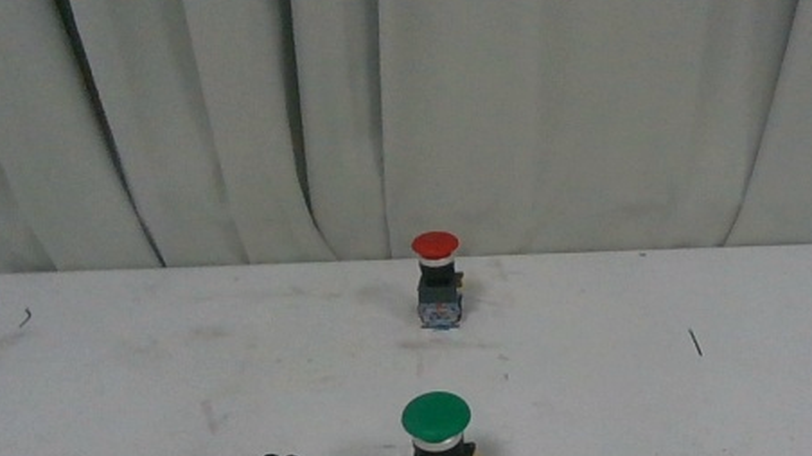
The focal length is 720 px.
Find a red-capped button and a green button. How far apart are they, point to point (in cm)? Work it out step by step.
Red-capped button: pixel (432, 245), depth ≈ 58.1 cm
Green button: pixel (435, 415), depth ≈ 39.9 cm
Difference in the image plane ≈ 11.0 cm
Depth difference = 58.1 - 39.9 = 18.2 cm
Straight-line distance = sqrt(difference in the image plane^2 + depth difference^2) = sqrt(11.0^2 + 18.2^2) = 21.3 cm
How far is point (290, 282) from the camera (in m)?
0.686
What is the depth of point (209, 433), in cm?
50.4
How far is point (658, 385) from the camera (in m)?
0.538
